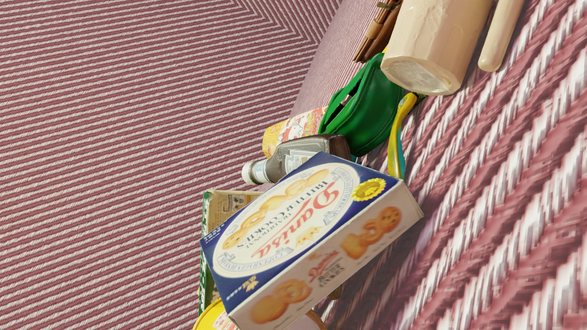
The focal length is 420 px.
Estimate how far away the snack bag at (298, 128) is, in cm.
84.9
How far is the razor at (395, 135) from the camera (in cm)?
46.4
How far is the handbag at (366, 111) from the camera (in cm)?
58.0
